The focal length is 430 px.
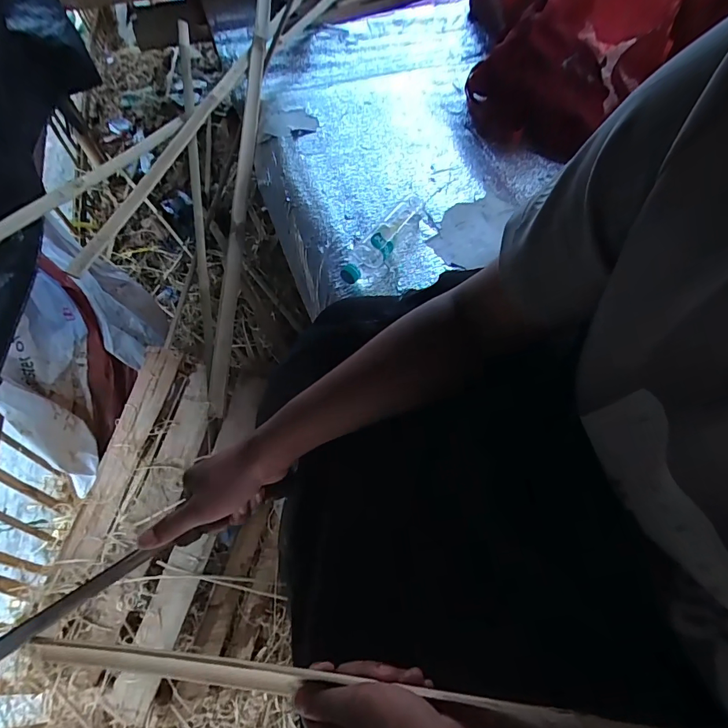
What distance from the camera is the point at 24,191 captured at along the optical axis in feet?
2.978

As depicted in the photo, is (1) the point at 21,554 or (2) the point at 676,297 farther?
(1) the point at 21,554

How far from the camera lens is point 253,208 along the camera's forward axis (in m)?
1.574

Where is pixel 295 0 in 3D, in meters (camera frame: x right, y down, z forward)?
(-0.178, -0.942, 1.117)

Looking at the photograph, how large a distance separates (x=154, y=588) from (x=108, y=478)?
0.239 m

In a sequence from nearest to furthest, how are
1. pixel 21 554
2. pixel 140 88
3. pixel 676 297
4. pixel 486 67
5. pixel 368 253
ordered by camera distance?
pixel 676 297
pixel 368 253
pixel 486 67
pixel 21 554
pixel 140 88

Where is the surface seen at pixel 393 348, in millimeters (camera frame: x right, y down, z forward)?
(30, -16, 430)

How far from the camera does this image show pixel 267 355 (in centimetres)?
126.6

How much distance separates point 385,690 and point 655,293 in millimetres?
303

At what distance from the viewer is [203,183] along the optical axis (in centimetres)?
170.0

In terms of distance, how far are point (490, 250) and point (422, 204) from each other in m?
0.175

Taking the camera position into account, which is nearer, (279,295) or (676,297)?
(676,297)

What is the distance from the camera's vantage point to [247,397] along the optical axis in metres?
0.870

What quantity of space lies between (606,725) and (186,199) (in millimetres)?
1854

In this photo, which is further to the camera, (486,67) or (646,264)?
(486,67)

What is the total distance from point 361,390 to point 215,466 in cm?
15.6

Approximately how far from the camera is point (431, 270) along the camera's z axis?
0.761 meters

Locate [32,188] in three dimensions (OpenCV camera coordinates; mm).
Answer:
(-722, -382, 940)

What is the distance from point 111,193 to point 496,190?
1.500 meters

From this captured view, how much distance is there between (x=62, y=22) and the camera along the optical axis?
3.682ft

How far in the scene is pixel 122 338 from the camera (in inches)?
42.24

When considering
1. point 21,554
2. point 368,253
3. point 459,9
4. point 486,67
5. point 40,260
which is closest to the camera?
point 368,253

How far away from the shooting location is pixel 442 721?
0.930 feet
